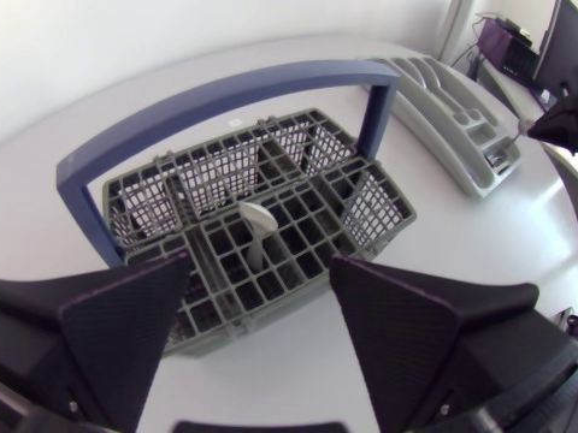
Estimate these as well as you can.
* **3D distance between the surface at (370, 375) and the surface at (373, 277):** 0.04 meters
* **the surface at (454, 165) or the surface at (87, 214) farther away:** the surface at (454, 165)
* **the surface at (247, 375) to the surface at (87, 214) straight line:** 0.21 meters
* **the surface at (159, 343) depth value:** 0.08 meters
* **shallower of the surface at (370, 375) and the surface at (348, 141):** the surface at (370, 375)
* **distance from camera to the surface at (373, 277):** 0.08 meters
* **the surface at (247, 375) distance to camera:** 0.23 meters
